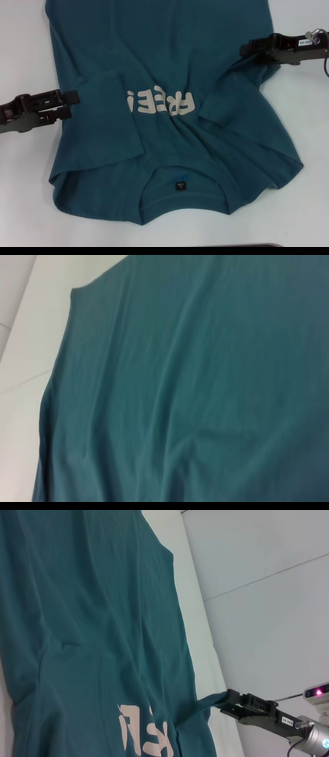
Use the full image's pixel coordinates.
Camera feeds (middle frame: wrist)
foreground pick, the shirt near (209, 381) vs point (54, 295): the shirt near (209, 381)
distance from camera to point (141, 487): 33cm
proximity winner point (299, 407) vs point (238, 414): point (299, 407)
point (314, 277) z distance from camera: 29cm
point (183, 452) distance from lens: 31cm
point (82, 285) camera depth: 67cm
